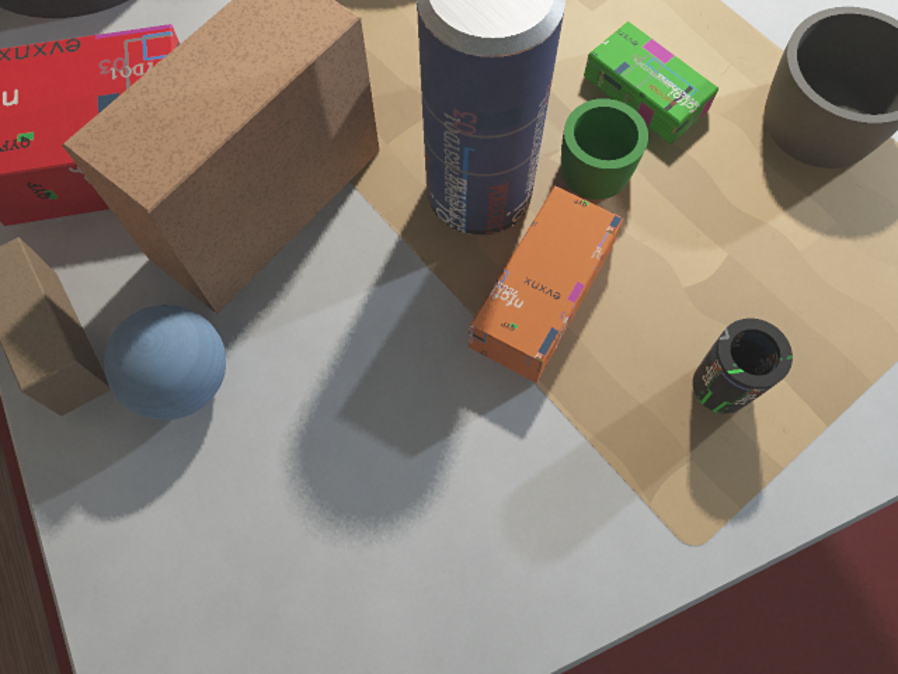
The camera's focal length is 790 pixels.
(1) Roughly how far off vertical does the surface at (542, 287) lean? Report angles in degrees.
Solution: 90°
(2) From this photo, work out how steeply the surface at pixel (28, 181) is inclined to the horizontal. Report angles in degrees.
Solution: 90°
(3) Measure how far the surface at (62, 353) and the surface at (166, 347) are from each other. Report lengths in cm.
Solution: 4.8 centimetres
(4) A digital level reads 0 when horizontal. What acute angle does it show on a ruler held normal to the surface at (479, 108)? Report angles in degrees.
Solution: 0°
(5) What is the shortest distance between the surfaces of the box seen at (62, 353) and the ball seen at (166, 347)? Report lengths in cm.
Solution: 0.8 centimetres
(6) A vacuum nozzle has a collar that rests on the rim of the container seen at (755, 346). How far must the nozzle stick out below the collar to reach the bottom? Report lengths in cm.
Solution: 3.7 centimetres
